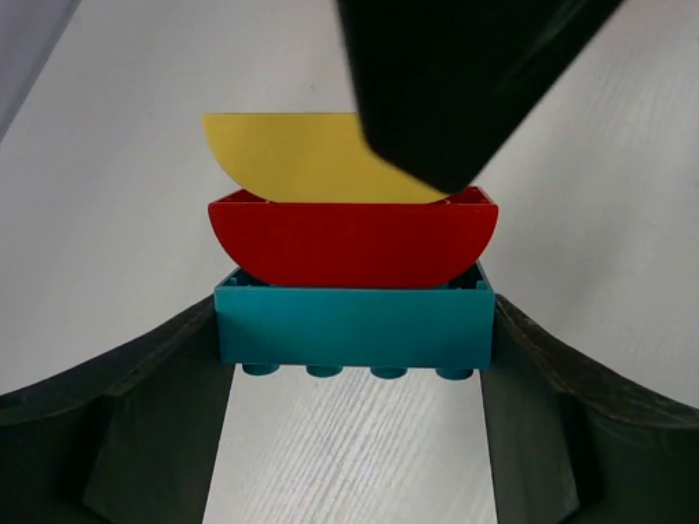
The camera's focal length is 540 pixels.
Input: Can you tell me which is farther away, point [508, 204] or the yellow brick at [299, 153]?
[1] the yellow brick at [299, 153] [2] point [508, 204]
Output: 2
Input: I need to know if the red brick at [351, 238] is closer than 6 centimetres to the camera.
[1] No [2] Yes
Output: 1
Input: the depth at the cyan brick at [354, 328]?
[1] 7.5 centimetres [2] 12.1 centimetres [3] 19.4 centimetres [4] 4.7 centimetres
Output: 2
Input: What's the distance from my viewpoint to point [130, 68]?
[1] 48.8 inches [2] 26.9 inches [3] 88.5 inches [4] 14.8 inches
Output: 4
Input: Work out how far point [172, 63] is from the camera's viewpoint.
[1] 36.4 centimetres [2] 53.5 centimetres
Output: 1
